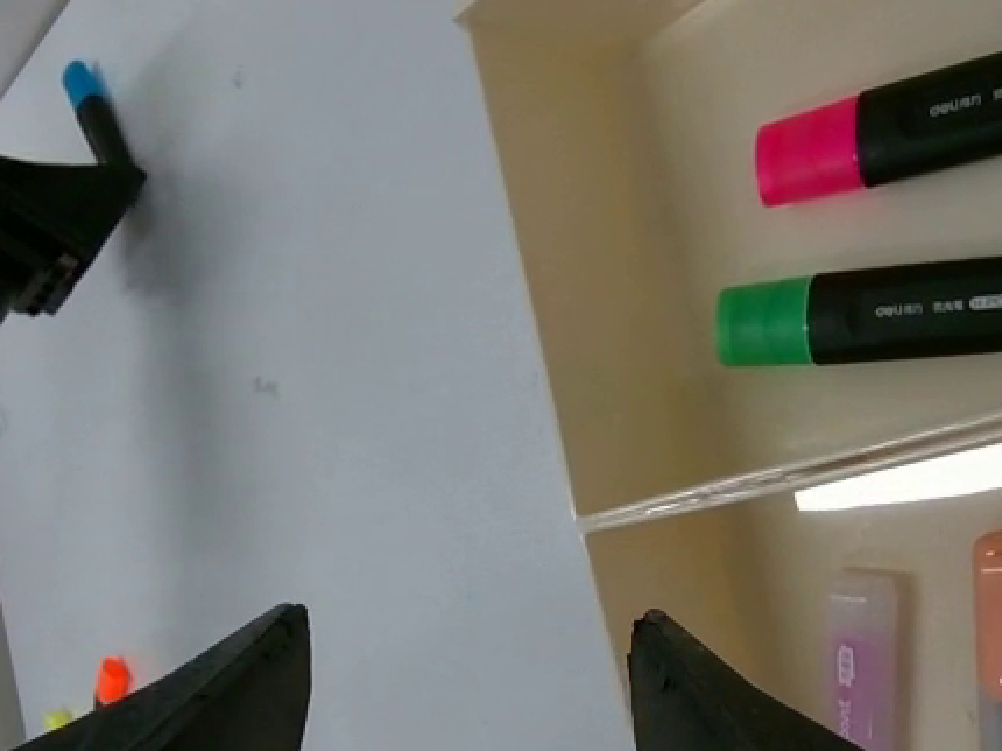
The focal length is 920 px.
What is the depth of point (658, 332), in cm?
31.7
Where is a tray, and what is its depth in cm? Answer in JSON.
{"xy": [548, 201], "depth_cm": 29.1}
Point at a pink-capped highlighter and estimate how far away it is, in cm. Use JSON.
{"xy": [961, 120], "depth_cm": 23.8}
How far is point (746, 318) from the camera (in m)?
0.285
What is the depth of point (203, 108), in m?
0.525
